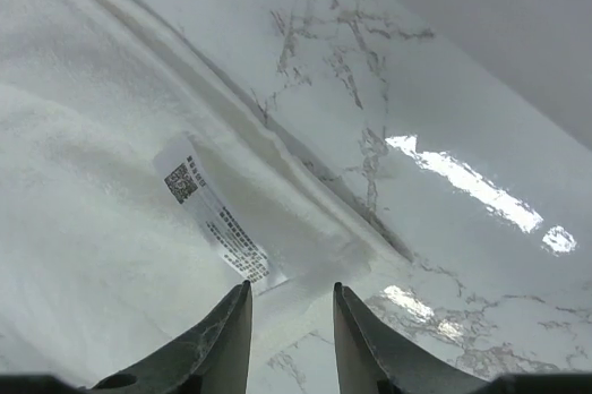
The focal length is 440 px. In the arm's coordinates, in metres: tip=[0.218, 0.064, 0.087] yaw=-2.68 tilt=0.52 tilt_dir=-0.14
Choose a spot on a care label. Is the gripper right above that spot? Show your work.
Care label: pixel (179, 166)
Where the gripper would land: (363, 194)
Offset right in the image ≈ -0.083 m
Offset up in the image ≈ 0.010 m
Image right, in the arm's axes = (cos(yaw), sin(yaw)) = (cos(-2.68), sin(-2.68)) = (-0.895, -0.445)
Image up, in the arm's axes = (-sin(yaw), cos(yaw)) = (0.445, -0.895)
Move = offset right * image right + offset up * image up = -0.083 * (-0.895, -0.445) + 0.010 * (0.445, -0.895) = (0.079, 0.028) m
New position = tip + move = (0.218, 0.064) + (0.079, 0.028) = (0.297, 0.092) m
Distance to move = sqrt(0.079^2 + 0.028^2) = 0.084 m
Lined up (within 0.02 m)? 0.084 >= 0.02, so no
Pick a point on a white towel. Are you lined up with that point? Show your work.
White towel: pixel (68, 248)
Where the gripper would land: (363, 194)
Offset right in the image ≈ -0.213 m
Offset up in the image ≈ -0.085 m
Image right, in the arm's axes = (cos(yaw), sin(yaw)) = (cos(-2.68), sin(-2.68)) = (-0.895, -0.445)
Image up, in the arm's axes = (-sin(yaw), cos(yaw)) = (0.445, -0.895)
Move = offset right * image right + offset up * image up = -0.213 * (-0.895, -0.445) + (-0.085) * (0.445, -0.895) = (0.153, 0.171) m
New position = tip + move = (0.218, 0.064) + (0.153, 0.171) = (0.371, 0.235) m
Distance to move = sqrt(0.153^2 + 0.171^2) = 0.229 m
Lined up (within 0.02 m)? 0.229 >= 0.02, so no
